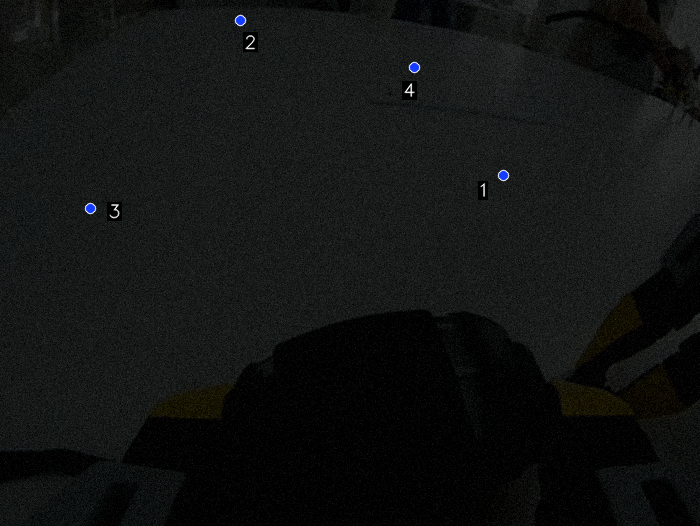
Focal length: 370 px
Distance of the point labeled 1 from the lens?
31.0 centimeters

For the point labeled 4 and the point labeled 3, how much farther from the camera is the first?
29.6 centimeters

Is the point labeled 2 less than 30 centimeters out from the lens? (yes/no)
no

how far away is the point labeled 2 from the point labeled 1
65.1 centimeters

